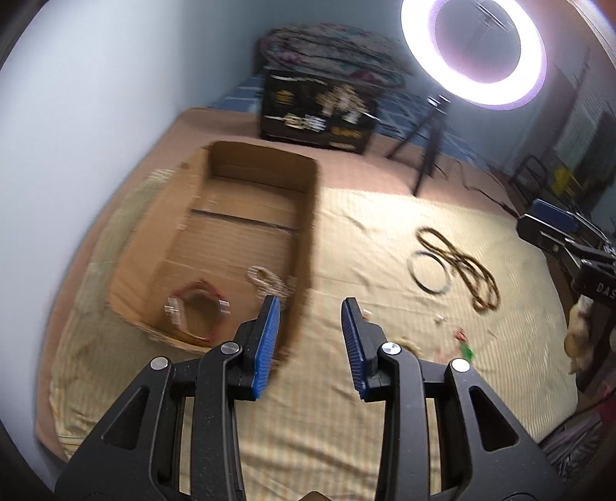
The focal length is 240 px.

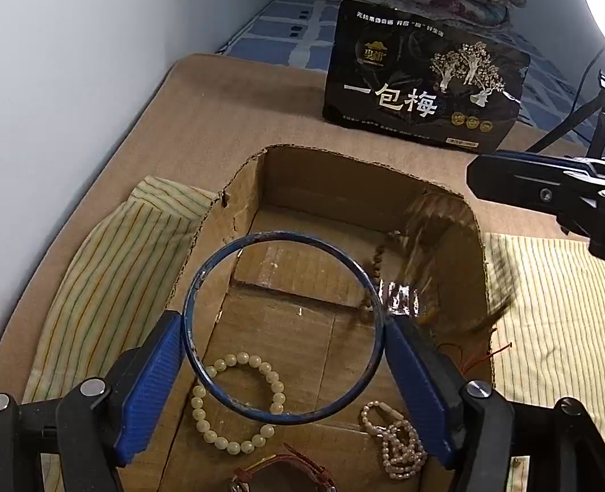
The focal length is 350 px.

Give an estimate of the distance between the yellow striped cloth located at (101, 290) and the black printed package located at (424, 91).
approx 37.6 cm
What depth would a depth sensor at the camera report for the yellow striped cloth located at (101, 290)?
22.2 cm or so.
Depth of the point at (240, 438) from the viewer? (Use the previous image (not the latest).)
Its depth is about 15.2 cm.
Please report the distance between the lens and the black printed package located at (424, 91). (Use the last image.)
35.2 cm or so.
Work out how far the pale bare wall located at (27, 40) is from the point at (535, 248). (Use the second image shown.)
Just about 50.1 cm.
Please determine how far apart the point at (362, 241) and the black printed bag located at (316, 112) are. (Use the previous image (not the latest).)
Around 27.3 cm.
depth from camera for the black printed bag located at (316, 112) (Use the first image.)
41.0 cm or so.
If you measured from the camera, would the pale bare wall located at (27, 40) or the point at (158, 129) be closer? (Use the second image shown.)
The pale bare wall located at (27, 40) is closer.
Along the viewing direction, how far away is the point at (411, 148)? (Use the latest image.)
I'd say 38.8 cm.
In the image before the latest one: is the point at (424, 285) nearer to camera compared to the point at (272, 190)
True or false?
true
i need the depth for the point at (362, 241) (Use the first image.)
31.7 cm or so.
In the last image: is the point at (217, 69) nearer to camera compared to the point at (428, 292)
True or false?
false
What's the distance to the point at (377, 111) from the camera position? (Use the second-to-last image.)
Depth: 40.7 cm.
